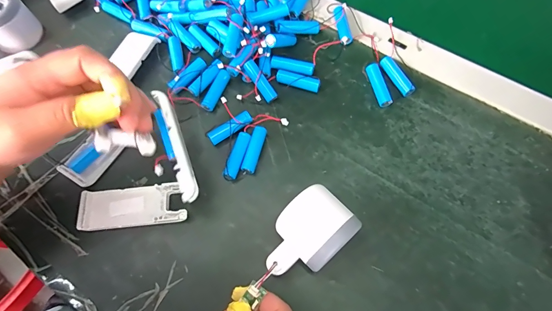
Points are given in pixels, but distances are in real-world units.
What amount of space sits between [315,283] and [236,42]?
0.877 feet

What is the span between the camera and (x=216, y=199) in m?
0.335

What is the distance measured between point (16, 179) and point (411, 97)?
43.9cm

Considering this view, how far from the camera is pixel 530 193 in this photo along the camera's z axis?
12.43 inches

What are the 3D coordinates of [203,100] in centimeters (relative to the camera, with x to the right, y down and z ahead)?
(-8.1, -6.1, 36.7)

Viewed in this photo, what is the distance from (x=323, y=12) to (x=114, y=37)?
27.1cm

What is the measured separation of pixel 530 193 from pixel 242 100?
312mm

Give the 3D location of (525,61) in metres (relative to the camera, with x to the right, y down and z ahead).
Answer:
(0.428, -0.161, 0.552)

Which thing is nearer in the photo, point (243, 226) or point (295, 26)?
point (243, 226)

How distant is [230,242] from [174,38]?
0.811ft

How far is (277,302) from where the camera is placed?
0.252 metres

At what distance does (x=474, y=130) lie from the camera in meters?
0.344

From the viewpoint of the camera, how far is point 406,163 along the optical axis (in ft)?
1.102

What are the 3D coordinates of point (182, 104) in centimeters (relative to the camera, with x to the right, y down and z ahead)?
(-10.9, -5.9, 38.0)

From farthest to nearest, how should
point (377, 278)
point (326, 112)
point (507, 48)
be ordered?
point (507, 48) > point (326, 112) > point (377, 278)

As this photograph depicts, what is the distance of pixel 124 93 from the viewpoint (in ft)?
0.744

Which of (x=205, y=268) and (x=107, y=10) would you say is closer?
(x=205, y=268)

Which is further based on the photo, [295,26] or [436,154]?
[295,26]

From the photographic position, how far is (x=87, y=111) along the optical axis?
0.712 ft

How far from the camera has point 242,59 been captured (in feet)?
1.196

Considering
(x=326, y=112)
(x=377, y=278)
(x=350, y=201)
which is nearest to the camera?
(x=377, y=278)

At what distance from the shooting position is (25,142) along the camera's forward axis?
21.3 centimetres

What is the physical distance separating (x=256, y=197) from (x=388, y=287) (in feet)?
0.493
